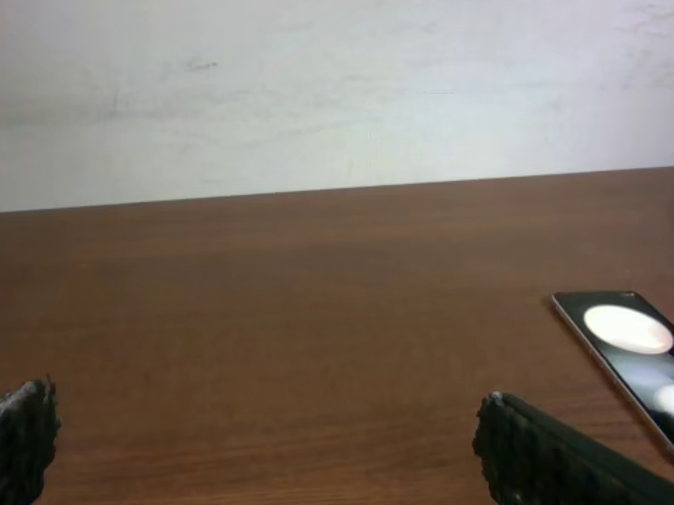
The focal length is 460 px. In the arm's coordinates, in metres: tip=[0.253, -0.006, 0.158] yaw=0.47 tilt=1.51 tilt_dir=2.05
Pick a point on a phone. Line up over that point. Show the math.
Phone: pixel (666, 376)
Where the gripper would land: below the picture
Gap right in the picture ≈ 0.256 m
Gap up in the picture ≈ 0.160 m
Picture right, in the arm's axes = (cos(yaw), sin(yaw)) = (cos(0.47), sin(0.47)) = (0.892, 0.453)
Picture up, in the arm's axes = (-sin(yaw), cos(yaw)) = (-0.453, 0.892)
Move = gap right × picture right + gap up × picture up = 0.256 × (0.892, 0.453) + 0.160 × (-0.453, 0.892) = (0.156, 0.259) m
New position = tip + move = (0.253, -0.006) + (0.156, 0.259) = (0.409, 0.253) m
Length of the move = √(0.156² + 0.259²) = 0.302 m
Lined up before moving (within 0.02 m)? 0.302 ≥ 0.02, so no
